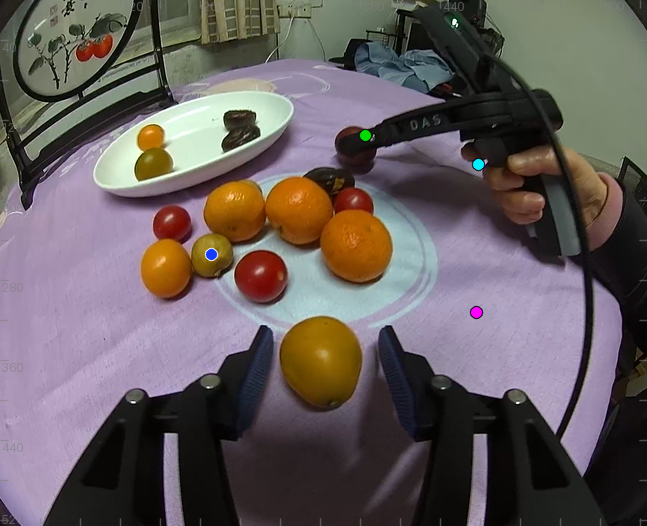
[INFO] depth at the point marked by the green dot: 19cm
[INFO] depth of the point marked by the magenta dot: 15cm
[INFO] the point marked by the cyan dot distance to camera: 27cm
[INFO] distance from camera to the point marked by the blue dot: 15cm
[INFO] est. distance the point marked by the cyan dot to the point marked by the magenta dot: 22cm
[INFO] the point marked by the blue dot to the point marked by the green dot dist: 14cm
